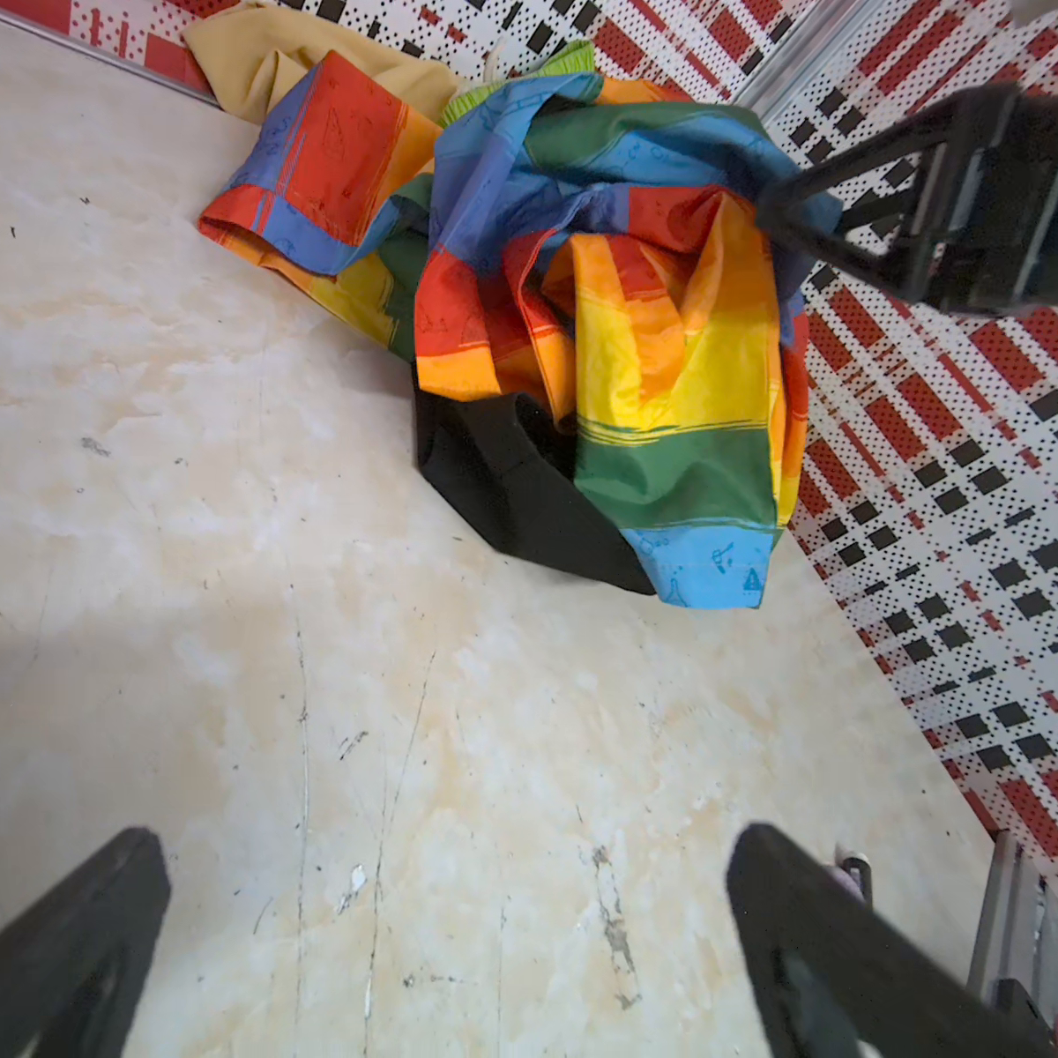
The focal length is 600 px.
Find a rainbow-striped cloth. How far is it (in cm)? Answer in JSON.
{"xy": [543, 248], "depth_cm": 30.0}
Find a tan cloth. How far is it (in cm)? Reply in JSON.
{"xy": [255, 49], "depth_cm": 44.4}
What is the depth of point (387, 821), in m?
0.230
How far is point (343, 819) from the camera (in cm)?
22.1
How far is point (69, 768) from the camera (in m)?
0.182
